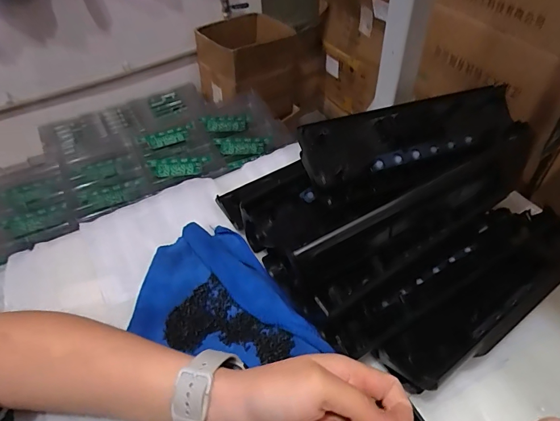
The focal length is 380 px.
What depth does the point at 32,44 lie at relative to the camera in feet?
4.36

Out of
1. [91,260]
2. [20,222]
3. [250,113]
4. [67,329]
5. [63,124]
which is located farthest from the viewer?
[63,124]

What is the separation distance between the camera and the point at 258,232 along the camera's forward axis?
1.340 feet

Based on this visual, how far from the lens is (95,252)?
17.22 inches

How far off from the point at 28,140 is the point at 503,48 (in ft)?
5.35

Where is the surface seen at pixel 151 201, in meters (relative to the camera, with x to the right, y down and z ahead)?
(-0.163, -0.012, 0.484)

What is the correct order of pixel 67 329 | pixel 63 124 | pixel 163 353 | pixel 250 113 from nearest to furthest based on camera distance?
pixel 163 353 < pixel 67 329 < pixel 250 113 < pixel 63 124

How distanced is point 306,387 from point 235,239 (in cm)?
22.4

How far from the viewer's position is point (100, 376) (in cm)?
27.2

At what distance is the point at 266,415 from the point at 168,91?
167.9 centimetres

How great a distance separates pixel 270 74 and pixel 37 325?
135.0 centimetres

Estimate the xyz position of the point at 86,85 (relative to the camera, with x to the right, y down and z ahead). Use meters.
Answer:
(-0.755, -0.486, 1.493)

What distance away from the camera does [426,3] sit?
1.540ft

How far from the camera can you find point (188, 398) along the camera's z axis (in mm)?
239

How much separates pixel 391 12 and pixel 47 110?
142.6cm

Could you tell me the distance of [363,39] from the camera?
59.92 inches

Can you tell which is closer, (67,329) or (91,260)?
(67,329)

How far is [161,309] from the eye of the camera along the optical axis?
14.70 inches

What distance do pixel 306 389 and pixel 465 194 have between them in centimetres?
22.8

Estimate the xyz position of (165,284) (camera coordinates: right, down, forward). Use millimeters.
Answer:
(-116, 75, 388)

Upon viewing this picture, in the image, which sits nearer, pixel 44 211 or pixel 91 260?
pixel 91 260

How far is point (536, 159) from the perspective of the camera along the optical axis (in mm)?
1092
